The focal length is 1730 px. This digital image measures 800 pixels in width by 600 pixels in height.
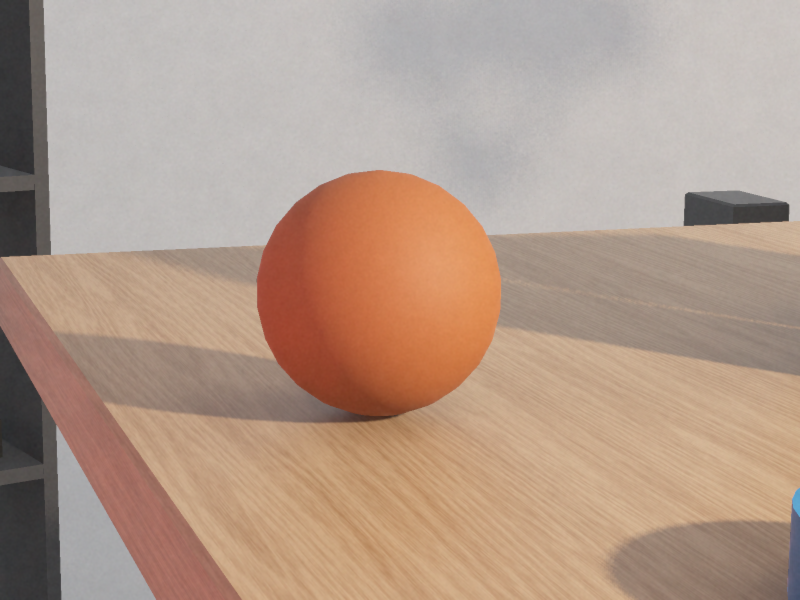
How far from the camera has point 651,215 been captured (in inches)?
155.93

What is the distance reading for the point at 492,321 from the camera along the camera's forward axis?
0.46 metres

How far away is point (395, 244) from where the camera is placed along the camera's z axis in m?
0.44

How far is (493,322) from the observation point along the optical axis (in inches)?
18.16

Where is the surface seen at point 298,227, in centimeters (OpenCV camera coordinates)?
(-2.7, -1.9, 45.2)

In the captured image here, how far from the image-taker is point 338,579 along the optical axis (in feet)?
1.14

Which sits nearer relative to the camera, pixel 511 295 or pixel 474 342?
pixel 474 342

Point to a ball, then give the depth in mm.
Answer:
(378, 293), 438 mm

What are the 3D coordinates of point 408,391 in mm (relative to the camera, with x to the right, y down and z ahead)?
(2, 24, 452)

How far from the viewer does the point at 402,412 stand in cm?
46.6

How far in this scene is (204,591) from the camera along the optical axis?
1.179ft

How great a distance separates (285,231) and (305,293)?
0.82 inches

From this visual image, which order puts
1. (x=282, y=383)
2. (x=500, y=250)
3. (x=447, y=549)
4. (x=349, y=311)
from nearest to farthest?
1. (x=447, y=549)
2. (x=349, y=311)
3. (x=282, y=383)
4. (x=500, y=250)

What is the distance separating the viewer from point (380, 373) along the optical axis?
44.5 cm

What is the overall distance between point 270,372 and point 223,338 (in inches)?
2.01

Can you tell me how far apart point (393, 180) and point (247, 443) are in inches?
3.11

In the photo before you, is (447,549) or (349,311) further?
(349,311)

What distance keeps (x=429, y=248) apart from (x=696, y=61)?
3.54 m
